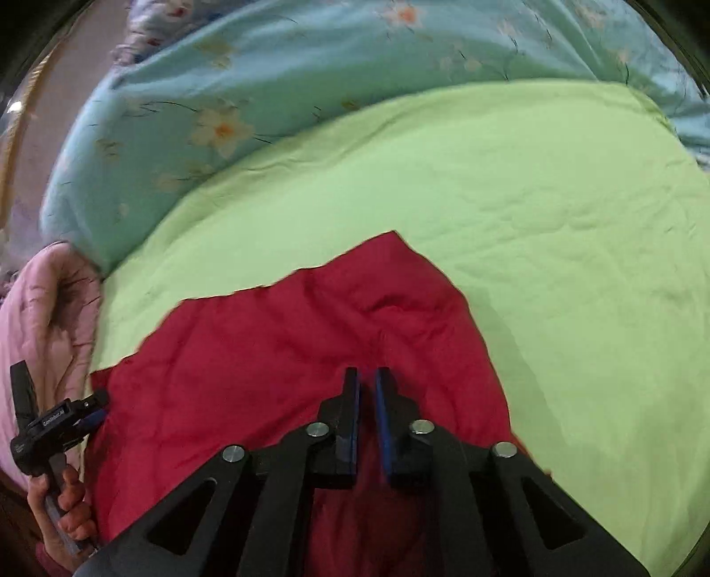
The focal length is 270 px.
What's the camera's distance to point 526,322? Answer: That's 169mm.
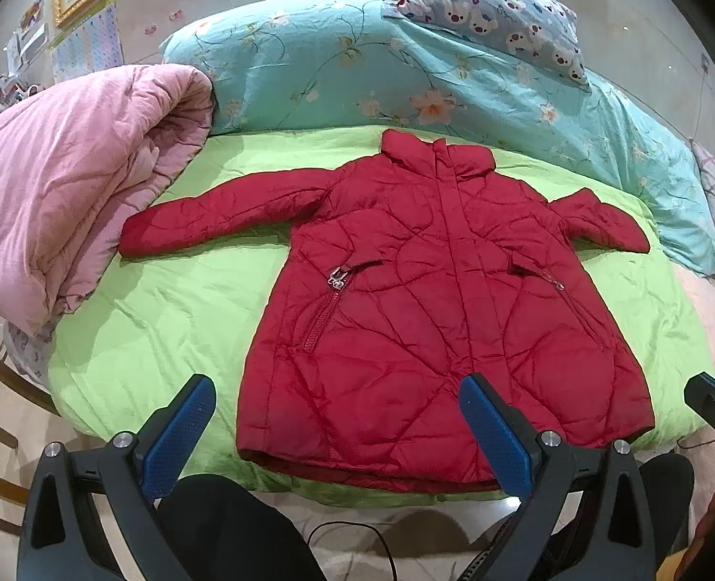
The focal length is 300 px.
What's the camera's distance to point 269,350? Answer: That's 270mm.
